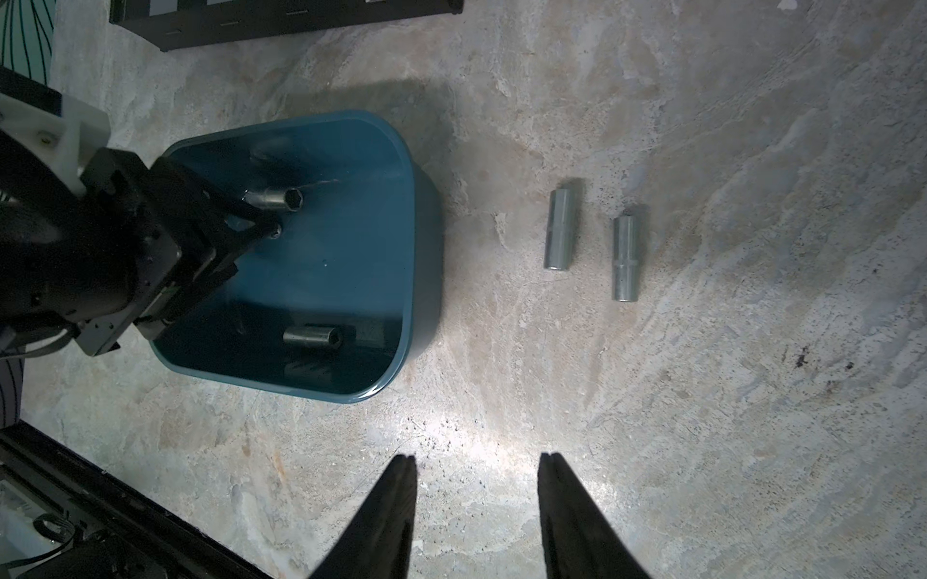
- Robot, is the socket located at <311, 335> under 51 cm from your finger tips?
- Yes.
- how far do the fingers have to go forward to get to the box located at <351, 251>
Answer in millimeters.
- 183 mm.
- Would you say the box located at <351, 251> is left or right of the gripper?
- Left.
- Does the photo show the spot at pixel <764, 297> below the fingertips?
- No.
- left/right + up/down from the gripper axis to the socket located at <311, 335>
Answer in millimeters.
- 127 mm to the left / 60 mm down.
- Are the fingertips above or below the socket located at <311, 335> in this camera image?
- Below.
